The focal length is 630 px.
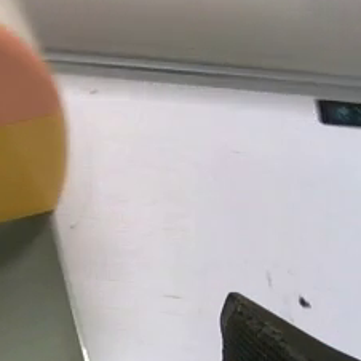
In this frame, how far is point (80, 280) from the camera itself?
0.462m

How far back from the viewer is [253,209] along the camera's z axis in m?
0.531

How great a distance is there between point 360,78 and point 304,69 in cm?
5.4

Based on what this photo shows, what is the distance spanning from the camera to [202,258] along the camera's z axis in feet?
1.616

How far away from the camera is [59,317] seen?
360mm

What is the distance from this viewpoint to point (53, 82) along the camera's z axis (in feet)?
1.030

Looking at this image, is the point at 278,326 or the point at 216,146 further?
the point at 216,146

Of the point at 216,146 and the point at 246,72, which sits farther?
the point at 246,72

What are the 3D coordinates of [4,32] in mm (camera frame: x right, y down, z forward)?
(-80, -68, 282)

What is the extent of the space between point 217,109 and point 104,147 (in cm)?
11.7

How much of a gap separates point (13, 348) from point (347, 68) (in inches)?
17.70

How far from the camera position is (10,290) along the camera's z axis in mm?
402

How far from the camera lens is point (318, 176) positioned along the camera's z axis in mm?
566

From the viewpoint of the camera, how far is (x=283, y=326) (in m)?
0.125

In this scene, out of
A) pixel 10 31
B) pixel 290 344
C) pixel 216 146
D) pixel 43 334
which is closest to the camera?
pixel 290 344

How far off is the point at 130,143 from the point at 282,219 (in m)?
0.144

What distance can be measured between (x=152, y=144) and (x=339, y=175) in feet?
0.528

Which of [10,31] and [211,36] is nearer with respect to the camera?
[10,31]

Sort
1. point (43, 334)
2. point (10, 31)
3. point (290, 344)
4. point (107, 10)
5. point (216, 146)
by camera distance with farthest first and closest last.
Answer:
point (107, 10), point (216, 146), point (43, 334), point (10, 31), point (290, 344)

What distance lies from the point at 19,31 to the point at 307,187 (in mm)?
323

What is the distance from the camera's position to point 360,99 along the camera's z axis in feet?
2.117

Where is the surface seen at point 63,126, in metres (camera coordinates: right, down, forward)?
(-0.064, -0.029, 0.338)

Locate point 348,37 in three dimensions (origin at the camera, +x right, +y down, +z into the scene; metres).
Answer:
(0.155, -0.133, 0.646)
